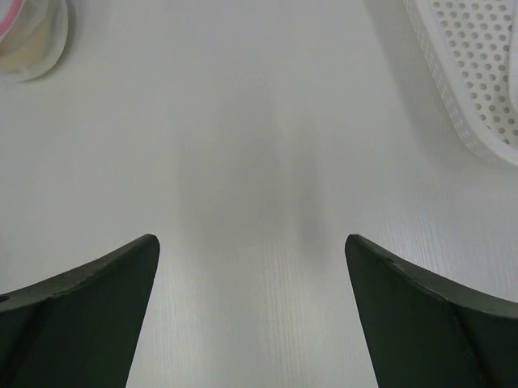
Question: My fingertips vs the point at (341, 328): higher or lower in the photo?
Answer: higher

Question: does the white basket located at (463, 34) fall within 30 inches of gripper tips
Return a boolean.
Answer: true

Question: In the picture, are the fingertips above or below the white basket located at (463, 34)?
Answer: below

